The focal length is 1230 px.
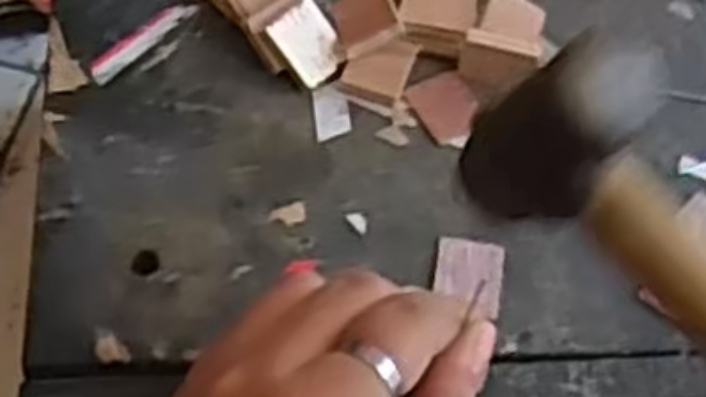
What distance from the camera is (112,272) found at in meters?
0.35

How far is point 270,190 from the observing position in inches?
14.74

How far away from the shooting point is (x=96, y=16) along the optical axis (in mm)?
400

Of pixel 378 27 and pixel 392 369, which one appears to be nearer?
pixel 392 369

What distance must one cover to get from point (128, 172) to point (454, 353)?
0.403 ft

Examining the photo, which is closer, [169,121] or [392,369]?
[392,369]

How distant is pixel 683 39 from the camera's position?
16.74 inches

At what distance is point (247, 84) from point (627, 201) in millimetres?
196

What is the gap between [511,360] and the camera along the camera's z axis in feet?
1.15

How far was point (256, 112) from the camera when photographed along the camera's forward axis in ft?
1.27

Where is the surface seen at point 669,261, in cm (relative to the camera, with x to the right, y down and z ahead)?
(5.6, 1.1, 22.0)

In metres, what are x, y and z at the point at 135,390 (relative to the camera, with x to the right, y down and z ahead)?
(-0.059, 0.052, 0.337)

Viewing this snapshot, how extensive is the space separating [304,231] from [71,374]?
3.10 inches

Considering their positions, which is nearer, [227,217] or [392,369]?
[392,369]

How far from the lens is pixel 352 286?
304 mm

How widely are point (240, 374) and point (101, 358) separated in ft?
0.24

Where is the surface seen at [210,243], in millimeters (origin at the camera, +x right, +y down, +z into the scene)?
(-42, 13, 362)

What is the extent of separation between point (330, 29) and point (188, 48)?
4.7 centimetres

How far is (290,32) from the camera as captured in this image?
38.8 cm

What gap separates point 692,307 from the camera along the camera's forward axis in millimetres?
221

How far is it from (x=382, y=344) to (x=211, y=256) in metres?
0.09
